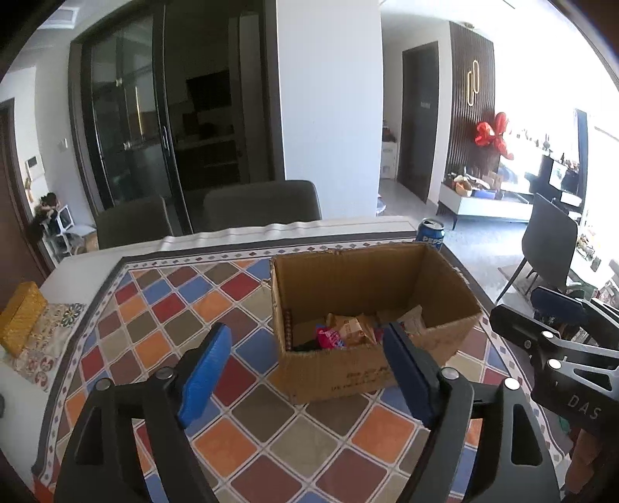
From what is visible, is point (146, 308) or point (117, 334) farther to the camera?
point (146, 308)

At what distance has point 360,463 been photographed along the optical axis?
0.693 ft

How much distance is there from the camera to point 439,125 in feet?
6.549

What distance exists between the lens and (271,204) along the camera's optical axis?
2.334ft

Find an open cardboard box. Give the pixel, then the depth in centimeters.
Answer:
(348,372), 22.9 centimeters

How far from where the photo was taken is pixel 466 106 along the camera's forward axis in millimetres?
1637

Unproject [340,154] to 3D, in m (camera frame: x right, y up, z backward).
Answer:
(0.199, 0.647, -1.301)

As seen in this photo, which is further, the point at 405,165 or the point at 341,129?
the point at 405,165

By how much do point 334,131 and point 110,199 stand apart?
171.8 centimetres

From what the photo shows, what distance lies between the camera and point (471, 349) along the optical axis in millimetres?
325

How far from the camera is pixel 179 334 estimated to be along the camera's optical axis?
0.383 meters

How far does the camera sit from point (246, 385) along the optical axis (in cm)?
31.1

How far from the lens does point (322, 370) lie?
0.218 meters

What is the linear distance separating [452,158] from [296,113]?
1.875 metres

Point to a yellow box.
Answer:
(19, 317)

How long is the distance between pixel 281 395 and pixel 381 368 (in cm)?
15.1

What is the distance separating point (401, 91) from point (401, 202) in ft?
5.585

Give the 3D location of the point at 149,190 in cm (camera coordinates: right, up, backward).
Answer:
(-113.6, 52.2, -139.5)

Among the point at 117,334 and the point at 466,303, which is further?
the point at 117,334
